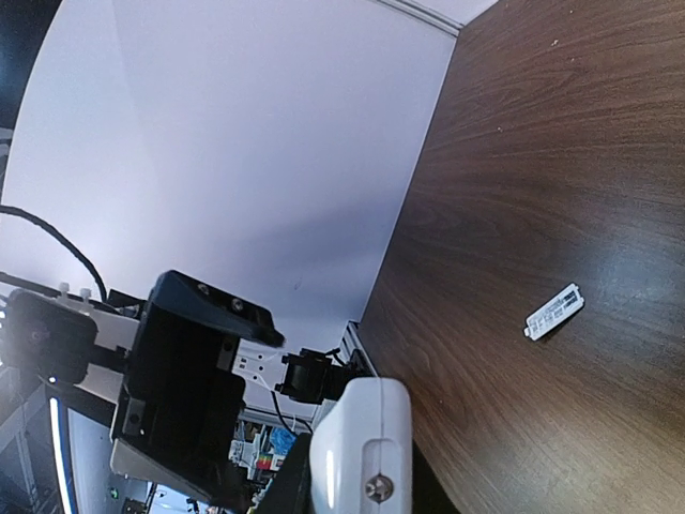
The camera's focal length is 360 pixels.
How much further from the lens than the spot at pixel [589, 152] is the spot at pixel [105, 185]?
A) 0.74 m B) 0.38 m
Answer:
B
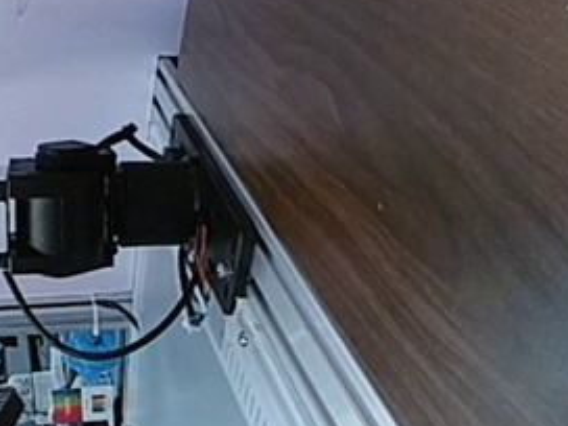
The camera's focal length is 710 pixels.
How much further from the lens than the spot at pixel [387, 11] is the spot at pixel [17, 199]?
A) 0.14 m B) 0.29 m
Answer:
A
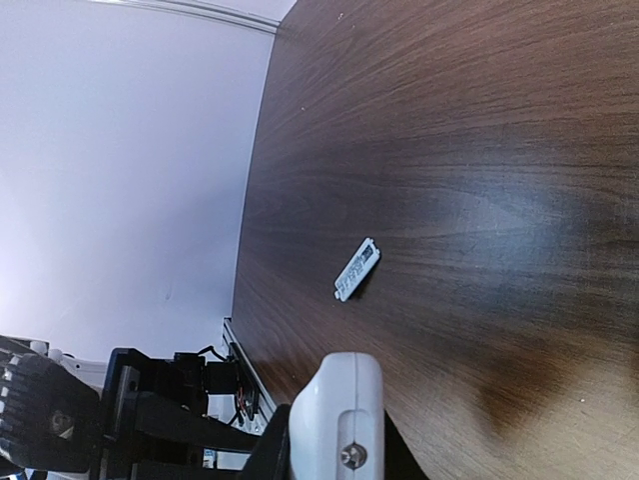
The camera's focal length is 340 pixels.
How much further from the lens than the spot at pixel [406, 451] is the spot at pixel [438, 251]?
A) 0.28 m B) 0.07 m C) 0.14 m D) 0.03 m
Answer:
C
